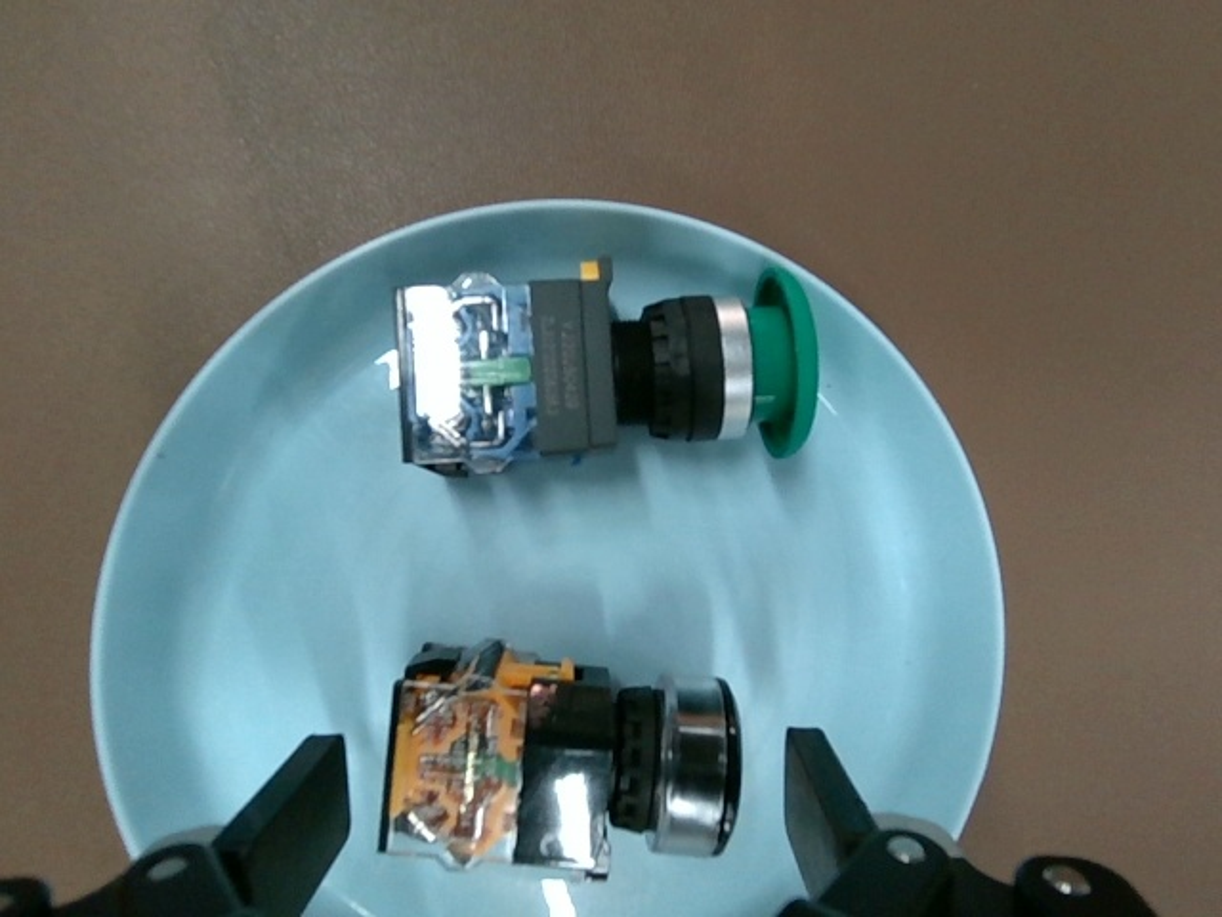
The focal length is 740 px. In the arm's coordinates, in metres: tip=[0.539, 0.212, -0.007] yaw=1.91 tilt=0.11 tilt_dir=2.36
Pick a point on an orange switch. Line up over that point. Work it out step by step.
Orange switch: at (554, 767)
Where the gripper would land: (570, 746)
Error right in the image ~ -0.004 m
Error up in the image ~ 0.007 m (measured parallel to the ground, though from here the point appears below the landing spot)
Image right, in the arm's axes = (cos(yaw), sin(yaw)) = (cos(1.91), sin(1.91)) = (-0.333, 0.943)
Image up, in the arm's axes = (-sin(yaw), cos(yaw)) = (-0.943, -0.333)
Move = error right * image right + error up * image up = -0.004 * (-0.333, 0.943) + 0.007 * (-0.943, -0.333) = (-0.005, -0.006) m
New position = tip + move = (0.539, 0.212) + (-0.005, -0.006) = (0.534, 0.206) m
Length of the move = sqrt((-0.005)**2 + (-0.006)**2) = 0.008 m
Lined up to begin with (within 0.02 m)? 0.008 < 0.02, so yes
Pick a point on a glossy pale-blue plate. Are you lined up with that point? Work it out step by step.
Glossy pale-blue plate: at (230, 497)
Where the gripper would land: (570, 746)
Error right in the image ~ -0.071 m
Error up in the image ~ 0.058 m
Image right, in the arm's axes = (cos(yaw), sin(yaw)) = (cos(1.91), sin(1.91)) = (-0.333, 0.943)
Image up, in the arm's axes = (-sin(yaw), cos(yaw)) = (-0.943, -0.333)
Move = error right * image right + error up * image up = -0.071 * (-0.333, 0.943) + 0.058 * (-0.943, -0.333) = (-0.031, -0.086) m
New position = tip + move = (0.539, 0.212) + (-0.031, -0.086) = (0.508, 0.126) m
Length of the move = sqrt((-0.031)**2 + (-0.086)**2) = 0.091 m
Lined up (within 0.02 m)? 0.091 >= 0.02, so no
